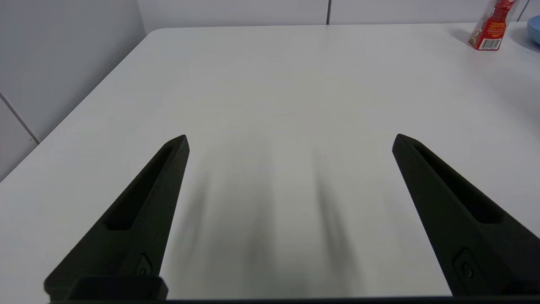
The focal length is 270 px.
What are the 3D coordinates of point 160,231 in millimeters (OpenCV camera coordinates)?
(-36, 24, 86)

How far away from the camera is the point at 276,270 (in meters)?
0.186

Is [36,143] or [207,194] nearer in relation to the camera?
[207,194]

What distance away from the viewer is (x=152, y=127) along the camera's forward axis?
31.1 cm

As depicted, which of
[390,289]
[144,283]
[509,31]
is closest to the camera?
[144,283]

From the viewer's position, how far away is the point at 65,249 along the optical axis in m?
0.199

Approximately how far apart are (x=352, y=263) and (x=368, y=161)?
0.108 metres

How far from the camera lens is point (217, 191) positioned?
239 mm

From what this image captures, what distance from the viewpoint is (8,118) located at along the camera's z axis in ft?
0.912

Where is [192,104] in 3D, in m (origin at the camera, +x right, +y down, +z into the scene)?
(-0.104, -0.066, 0.348)

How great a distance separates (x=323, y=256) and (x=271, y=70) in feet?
0.999

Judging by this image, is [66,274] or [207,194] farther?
[207,194]

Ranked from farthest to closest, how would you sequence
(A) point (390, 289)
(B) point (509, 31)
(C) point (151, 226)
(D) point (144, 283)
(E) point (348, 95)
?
1. (B) point (509, 31)
2. (E) point (348, 95)
3. (A) point (390, 289)
4. (C) point (151, 226)
5. (D) point (144, 283)

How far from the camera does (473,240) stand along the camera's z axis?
0.073 metres

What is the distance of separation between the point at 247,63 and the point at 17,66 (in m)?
0.280

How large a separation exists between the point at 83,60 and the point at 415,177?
0.462 m

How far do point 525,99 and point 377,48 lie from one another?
8.86 inches

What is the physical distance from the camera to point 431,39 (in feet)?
1.665

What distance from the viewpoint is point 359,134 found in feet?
0.971

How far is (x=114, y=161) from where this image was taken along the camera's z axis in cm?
27.1

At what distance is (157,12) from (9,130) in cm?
40.5

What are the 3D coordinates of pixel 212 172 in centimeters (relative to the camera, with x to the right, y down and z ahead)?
(-5.8, 1.6, 25.7)

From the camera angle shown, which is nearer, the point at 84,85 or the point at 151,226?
the point at 151,226
